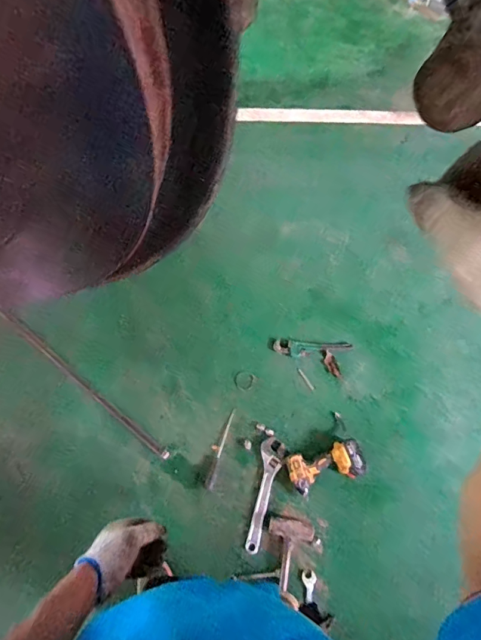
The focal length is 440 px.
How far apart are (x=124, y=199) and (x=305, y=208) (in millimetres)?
759

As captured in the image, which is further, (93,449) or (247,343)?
(247,343)

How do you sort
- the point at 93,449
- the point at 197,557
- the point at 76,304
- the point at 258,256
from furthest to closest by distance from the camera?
the point at 258,256
the point at 76,304
the point at 93,449
the point at 197,557

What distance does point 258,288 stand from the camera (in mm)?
1862

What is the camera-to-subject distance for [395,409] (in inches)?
61.35

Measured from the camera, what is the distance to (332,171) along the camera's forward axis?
1842 millimetres

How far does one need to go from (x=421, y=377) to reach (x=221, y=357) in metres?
0.73

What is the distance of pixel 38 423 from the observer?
5.092 feet

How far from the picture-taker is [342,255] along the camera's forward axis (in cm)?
181.9

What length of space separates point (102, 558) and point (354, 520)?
1100 mm

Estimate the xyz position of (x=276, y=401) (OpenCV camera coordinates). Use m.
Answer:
(0.131, 0.296, 1.588)

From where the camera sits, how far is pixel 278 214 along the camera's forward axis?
6.344 ft

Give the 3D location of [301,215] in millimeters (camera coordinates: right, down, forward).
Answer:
(264, -457, 1908)

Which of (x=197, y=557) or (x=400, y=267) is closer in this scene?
(x=197, y=557)

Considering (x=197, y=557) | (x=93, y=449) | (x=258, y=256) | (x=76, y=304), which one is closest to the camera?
(x=197, y=557)

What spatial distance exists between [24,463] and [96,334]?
1.655 ft

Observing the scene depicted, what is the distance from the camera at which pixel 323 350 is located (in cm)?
172.2

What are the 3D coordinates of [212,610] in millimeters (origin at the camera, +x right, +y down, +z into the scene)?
(-25, 264, 396)

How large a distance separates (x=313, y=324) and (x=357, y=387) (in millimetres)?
299

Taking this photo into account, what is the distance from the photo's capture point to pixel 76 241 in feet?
5.52

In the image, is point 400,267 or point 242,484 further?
point 400,267

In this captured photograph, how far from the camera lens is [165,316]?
5.580 feet

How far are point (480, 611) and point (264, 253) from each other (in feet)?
5.69
